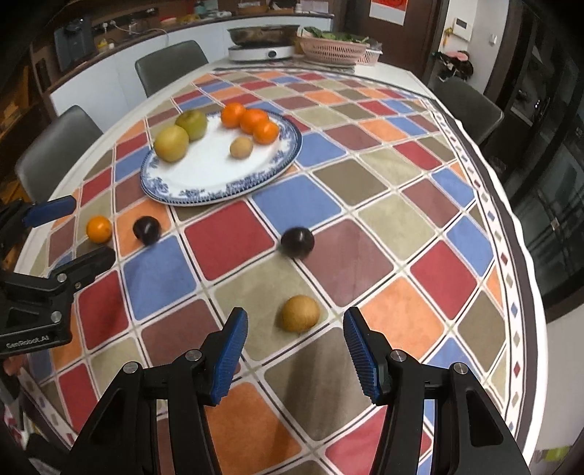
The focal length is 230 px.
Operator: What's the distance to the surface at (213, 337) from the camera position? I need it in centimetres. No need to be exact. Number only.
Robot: 9
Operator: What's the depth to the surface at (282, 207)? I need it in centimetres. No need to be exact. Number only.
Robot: 22
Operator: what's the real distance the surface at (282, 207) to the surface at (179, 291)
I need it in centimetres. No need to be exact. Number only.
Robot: 12
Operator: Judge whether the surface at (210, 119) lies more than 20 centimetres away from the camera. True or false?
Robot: True.
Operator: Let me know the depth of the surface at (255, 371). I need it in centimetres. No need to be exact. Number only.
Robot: 14
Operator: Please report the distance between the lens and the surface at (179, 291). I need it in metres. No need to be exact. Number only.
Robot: 0.17
